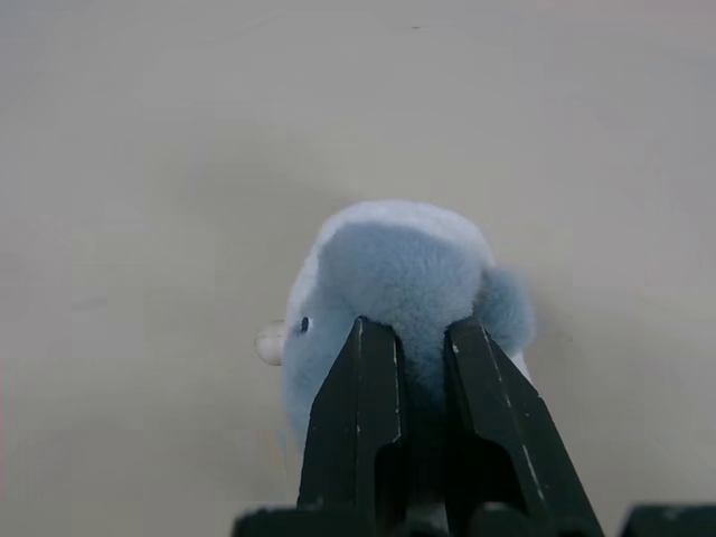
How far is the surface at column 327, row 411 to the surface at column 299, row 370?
Approx. 1.3 inches.
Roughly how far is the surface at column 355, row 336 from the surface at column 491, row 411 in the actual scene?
Approx. 1.0 inches.
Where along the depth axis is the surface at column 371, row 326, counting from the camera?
Approx. 3.1 inches.
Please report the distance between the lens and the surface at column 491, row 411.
Approx. 2.5 inches.
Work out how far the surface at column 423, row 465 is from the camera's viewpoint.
Approx. 3.0 inches.
